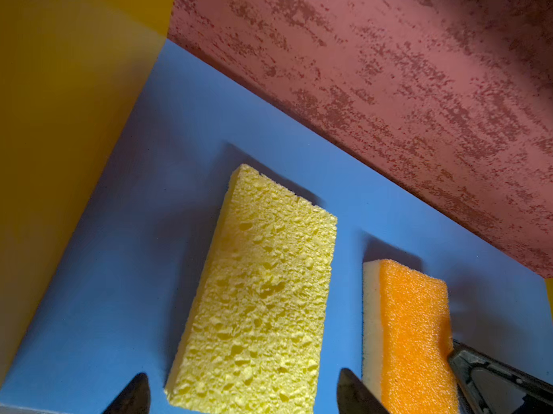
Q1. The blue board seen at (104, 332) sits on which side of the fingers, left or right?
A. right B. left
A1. B

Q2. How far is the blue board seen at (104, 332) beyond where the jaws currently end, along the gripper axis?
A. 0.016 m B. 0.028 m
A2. B

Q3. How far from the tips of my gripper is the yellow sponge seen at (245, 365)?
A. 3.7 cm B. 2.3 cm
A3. A

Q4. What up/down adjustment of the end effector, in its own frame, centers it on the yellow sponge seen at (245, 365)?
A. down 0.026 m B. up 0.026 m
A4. A

